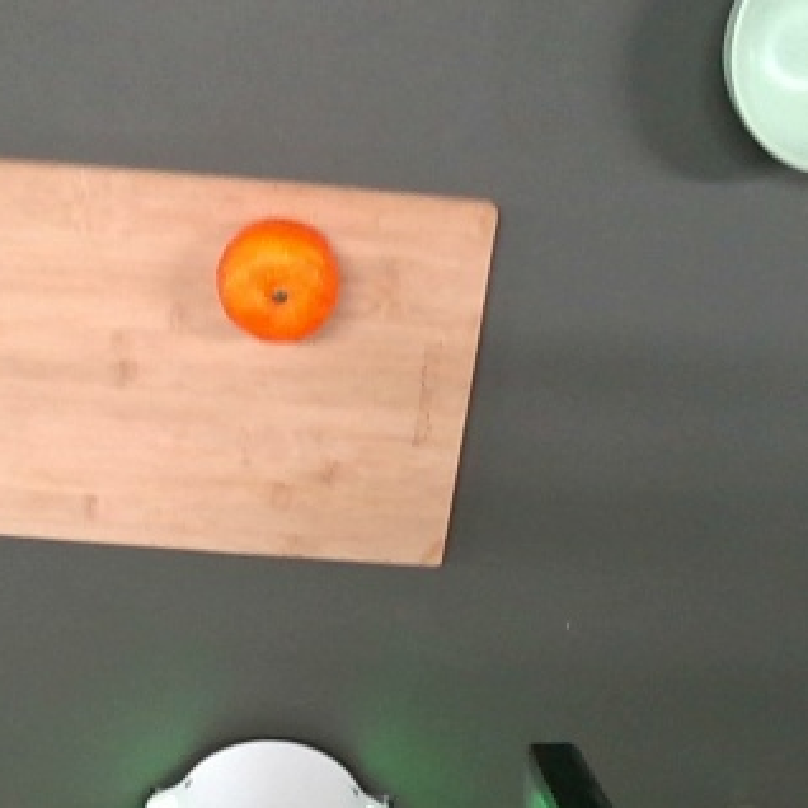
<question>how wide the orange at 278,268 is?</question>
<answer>~66 mm</answer>
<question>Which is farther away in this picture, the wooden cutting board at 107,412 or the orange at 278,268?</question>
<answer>The wooden cutting board</answer>
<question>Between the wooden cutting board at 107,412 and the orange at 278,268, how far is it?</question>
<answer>~160 mm</answer>
